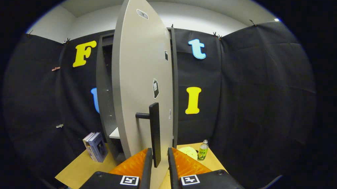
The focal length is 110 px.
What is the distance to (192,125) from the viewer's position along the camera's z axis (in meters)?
1.13

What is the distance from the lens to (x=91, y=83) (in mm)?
848

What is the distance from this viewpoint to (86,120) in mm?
837

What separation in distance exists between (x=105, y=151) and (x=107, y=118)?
0.44 m

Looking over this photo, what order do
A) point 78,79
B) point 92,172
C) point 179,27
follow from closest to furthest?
point 92,172 → point 78,79 → point 179,27

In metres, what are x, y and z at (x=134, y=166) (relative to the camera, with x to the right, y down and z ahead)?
(-0.032, 0.080, 0.080)

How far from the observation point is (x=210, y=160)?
2.114ft

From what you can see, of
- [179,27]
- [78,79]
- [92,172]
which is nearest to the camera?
[92,172]

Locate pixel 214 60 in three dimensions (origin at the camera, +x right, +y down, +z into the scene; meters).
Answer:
(0.531, -0.449, 1.110)

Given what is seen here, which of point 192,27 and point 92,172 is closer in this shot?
point 92,172

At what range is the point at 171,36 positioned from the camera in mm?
453

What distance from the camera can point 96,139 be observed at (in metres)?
0.56

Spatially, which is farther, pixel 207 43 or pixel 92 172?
pixel 207 43

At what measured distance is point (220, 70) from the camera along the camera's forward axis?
1.13m

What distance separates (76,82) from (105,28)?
74.8 centimetres

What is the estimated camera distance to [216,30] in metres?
1.10

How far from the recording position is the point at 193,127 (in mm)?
1136

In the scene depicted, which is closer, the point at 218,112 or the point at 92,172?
the point at 92,172

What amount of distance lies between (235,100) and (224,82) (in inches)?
10.85

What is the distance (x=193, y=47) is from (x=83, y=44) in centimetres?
120.9

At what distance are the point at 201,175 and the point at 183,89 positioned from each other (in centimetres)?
102.9

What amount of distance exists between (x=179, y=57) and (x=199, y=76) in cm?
30.2

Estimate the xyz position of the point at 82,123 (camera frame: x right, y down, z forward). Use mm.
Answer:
(-882, 328, 829)
